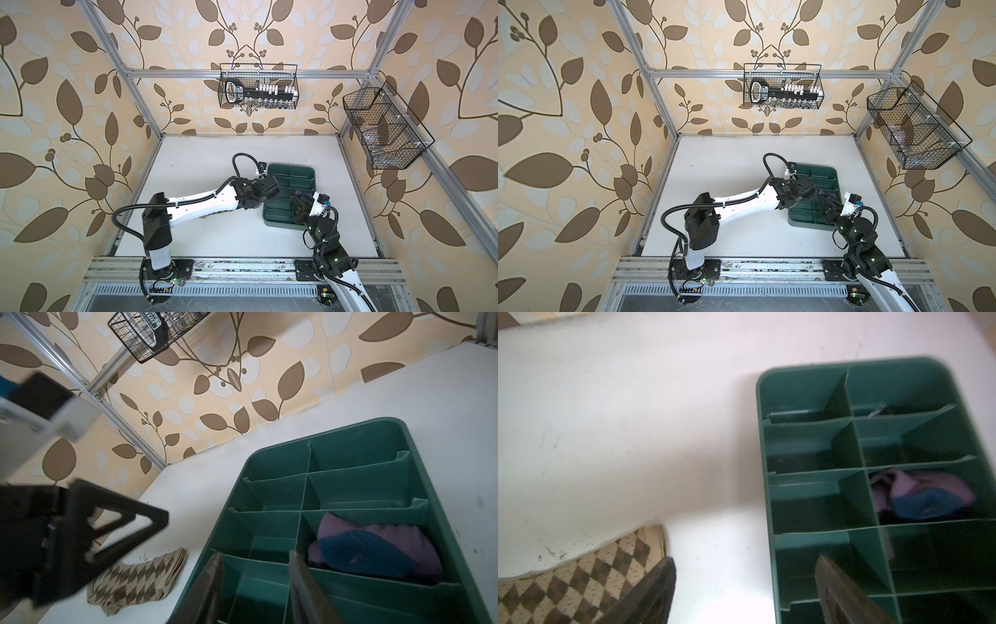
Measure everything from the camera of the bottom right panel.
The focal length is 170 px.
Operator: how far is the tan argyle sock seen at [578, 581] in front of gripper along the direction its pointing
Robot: 8.4 centimetres
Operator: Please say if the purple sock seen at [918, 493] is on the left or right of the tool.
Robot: Right
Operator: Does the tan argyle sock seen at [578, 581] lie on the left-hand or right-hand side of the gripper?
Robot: Left
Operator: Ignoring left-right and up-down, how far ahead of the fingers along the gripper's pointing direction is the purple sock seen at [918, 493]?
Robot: 8.8 centimetres
